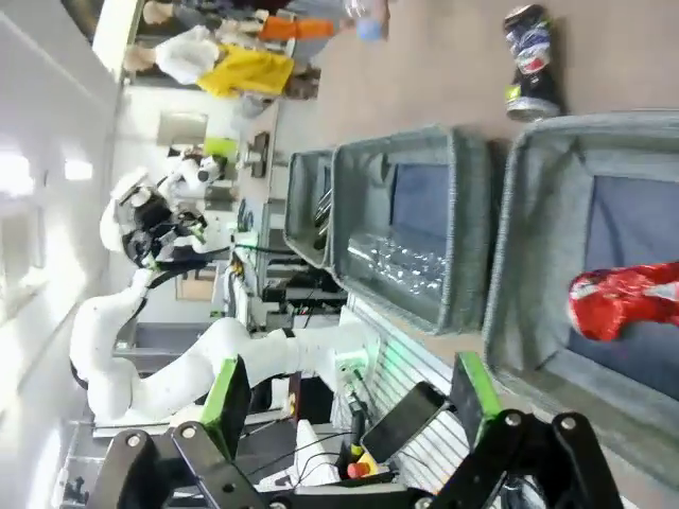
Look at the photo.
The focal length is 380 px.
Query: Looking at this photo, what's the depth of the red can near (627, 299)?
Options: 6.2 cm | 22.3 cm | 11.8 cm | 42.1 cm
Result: 22.3 cm
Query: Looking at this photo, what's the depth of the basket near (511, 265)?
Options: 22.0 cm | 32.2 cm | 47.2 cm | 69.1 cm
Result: 32.2 cm
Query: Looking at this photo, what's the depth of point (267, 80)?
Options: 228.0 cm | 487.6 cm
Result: 228.0 cm
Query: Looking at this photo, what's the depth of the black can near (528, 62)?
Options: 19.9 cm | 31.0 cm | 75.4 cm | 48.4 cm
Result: 31.0 cm
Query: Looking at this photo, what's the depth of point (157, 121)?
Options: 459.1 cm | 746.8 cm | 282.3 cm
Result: 459.1 cm
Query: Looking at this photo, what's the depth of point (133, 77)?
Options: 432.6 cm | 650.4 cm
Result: 432.6 cm
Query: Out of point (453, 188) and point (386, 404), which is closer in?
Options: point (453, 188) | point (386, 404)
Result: point (453, 188)
